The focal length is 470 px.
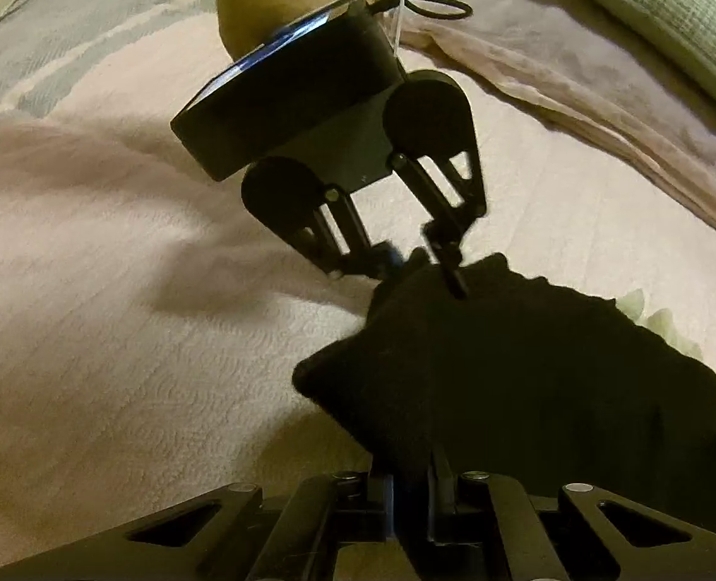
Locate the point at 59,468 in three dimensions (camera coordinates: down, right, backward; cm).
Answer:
(7.7, -14.3, -17.6)

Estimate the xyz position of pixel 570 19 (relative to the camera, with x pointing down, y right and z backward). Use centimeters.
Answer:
(-34.8, 24.8, -47.3)

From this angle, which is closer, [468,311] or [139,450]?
[139,450]

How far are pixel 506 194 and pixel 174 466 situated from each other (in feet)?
1.053

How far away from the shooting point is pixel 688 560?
0.161 feet

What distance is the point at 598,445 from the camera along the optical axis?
21.1 cm

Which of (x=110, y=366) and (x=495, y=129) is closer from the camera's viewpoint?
(x=110, y=366)

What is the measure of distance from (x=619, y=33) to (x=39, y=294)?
637 millimetres

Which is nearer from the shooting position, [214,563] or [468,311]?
[214,563]

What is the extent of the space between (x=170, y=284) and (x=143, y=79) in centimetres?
25.1

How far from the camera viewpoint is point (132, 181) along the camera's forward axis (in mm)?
291

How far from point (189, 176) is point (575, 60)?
460 mm

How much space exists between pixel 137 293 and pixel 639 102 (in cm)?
55.8

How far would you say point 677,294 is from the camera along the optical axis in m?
0.356

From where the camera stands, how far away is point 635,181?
0.469 m

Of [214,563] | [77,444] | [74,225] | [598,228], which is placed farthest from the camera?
[598,228]

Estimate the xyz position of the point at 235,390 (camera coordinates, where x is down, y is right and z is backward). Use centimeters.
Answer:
(4.7, -6.0, -21.9)

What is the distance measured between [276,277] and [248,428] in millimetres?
92

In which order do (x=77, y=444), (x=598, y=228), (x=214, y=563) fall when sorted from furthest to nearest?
(x=598, y=228), (x=77, y=444), (x=214, y=563)

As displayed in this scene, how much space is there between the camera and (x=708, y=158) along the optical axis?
0.444m

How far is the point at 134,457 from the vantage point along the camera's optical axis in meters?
0.188

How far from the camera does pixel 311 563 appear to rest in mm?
61

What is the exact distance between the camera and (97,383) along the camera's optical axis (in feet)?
0.671
